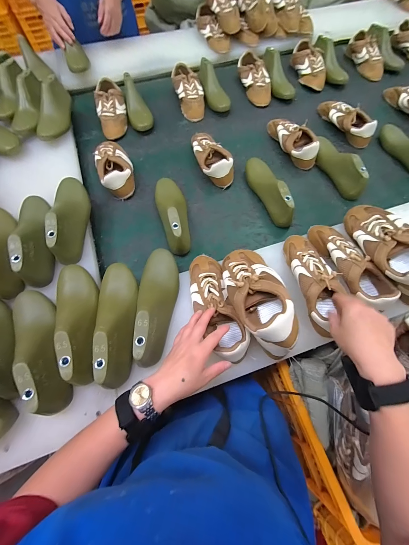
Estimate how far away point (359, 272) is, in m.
0.460
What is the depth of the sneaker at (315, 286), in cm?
48.1
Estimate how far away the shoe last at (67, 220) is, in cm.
53.9
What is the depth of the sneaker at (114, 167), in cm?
67.4
